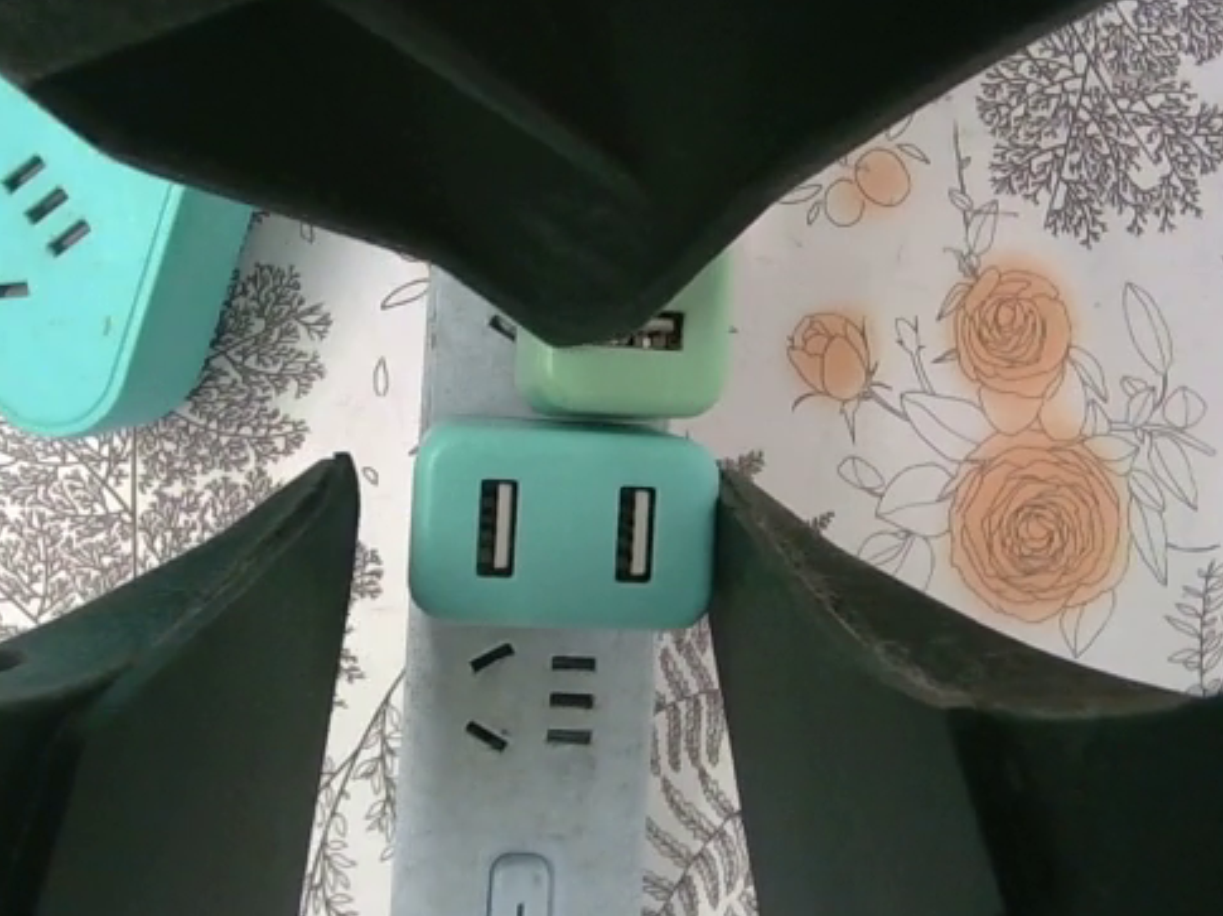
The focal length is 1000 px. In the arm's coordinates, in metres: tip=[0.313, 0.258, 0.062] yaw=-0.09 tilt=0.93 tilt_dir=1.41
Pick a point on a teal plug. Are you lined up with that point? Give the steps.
Teal plug: at (550, 523)
Going straight down, the gripper lands at: (525, 489)
Gap right in the image: about 0.001 m
Gap up in the image: about -0.003 m
Image right, in the arm's axes = (cos(yaw), sin(yaw)) = (cos(-0.09), sin(-0.09)) = (0.996, -0.090)
Image up, in the arm's axes = (-sin(yaw), cos(yaw)) = (0.090, 0.996)
Move = gap right * image right + gap up * image up = 0.001 * (0.996, -0.090) + (-0.003) * (0.090, 0.996) = (0.001, -0.003) m
Goal = tip + move = (0.313, 0.258) + (0.001, -0.003) = (0.314, 0.255) m
Length of the move = sqrt(0.001^2 + (-0.003)^2) = 0.003 m
Lined up (within 0.02 m)? 0.003 < 0.02, so yes
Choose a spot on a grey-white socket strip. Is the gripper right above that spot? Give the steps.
Grey-white socket strip: at (523, 793)
Going straight down, the gripper lands at: (525, 489)
Gap right in the image: about 0.002 m
Gap up in the image: about -0.054 m
Image right, in the arm's axes = (cos(yaw), sin(yaw)) = (cos(-0.09), sin(-0.09)) = (0.996, -0.090)
Image up, in the arm's axes = (-sin(yaw), cos(yaw)) = (0.090, 0.996)
Move = gap right * image right + gap up * image up = 0.002 * (0.996, -0.090) + (-0.054) * (0.090, 0.996) = (-0.003, -0.054) m
Goal = tip + move = (0.313, 0.258) + (-0.003, -0.054) = (0.310, 0.204) m
Length of the move = sqrt((-0.003)^2 + (-0.054)^2) = 0.054 m
Lined up (within 0.02 m)? 0.054 >= 0.02, so no
